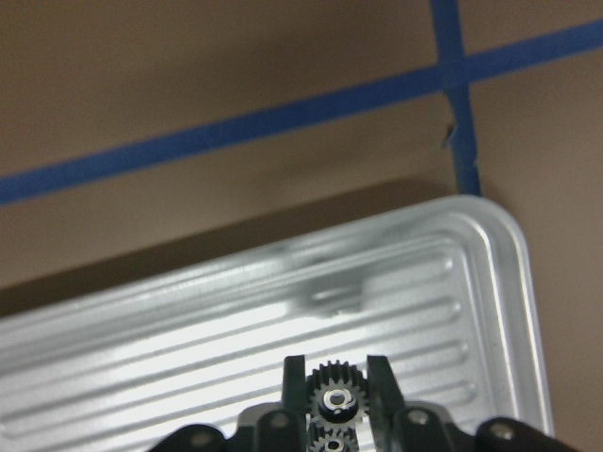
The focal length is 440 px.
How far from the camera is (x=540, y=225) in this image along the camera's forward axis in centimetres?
17.9

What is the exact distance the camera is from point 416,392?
193mm

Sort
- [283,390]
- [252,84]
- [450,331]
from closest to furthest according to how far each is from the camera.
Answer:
[283,390], [252,84], [450,331]

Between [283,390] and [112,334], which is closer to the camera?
[283,390]

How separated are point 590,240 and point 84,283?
21.0 centimetres

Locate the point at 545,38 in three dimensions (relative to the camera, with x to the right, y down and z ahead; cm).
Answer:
(9.0, -7.0, 16.3)

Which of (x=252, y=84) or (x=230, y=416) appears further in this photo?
(x=230, y=416)

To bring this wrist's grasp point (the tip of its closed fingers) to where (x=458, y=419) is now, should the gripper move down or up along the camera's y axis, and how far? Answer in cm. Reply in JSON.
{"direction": "down", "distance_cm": 2.9}

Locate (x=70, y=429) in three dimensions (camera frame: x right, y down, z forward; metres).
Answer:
(-0.102, 0.089, 0.191)

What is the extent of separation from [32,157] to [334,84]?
0.119 m

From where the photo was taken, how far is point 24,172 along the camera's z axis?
16.9cm

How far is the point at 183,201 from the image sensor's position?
173 mm

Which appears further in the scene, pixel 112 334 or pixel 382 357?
pixel 112 334

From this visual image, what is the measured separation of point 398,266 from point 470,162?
50mm

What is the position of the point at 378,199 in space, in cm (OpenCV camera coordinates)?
(3.0, -1.1, 17.5)

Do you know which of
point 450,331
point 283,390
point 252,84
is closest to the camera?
point 283,390

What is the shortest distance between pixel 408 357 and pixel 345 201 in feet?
0.241

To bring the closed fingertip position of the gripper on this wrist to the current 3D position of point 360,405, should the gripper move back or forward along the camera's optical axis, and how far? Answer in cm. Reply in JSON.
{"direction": "back", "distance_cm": 3.2}

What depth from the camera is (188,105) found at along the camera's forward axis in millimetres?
165

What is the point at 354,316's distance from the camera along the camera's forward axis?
184 millimetres

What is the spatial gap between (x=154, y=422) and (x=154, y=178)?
0.107 metres

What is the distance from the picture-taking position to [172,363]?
0.186 metres

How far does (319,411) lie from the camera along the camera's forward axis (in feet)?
0.387

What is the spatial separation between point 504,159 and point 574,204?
3.6 centimetres

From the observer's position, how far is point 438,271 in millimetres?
180

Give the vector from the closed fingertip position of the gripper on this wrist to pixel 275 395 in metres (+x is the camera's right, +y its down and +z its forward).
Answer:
(-0.024, 0.016, 0.031)

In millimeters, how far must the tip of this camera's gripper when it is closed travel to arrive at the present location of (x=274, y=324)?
37
